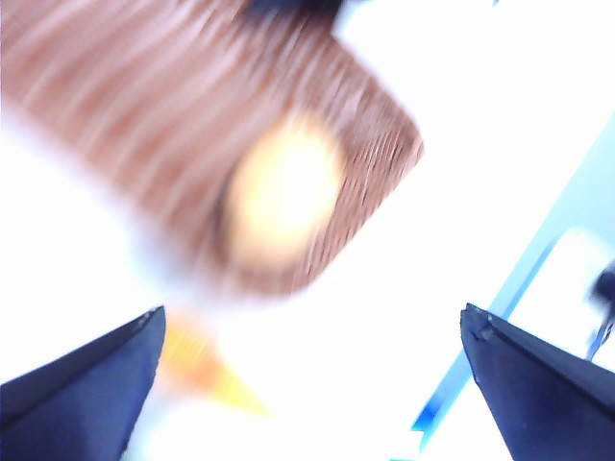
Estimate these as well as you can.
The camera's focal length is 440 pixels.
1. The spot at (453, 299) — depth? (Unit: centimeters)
Approximately 39.3 cm
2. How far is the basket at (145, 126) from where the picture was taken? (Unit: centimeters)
Approximately 30.5 cm
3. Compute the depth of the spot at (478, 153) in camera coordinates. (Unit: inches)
Approximately 16.0 in
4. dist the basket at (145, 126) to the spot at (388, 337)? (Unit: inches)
Approximately 10.0 in
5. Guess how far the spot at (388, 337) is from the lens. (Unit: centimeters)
Approximately 37.4 cm
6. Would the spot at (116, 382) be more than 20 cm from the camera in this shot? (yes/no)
No
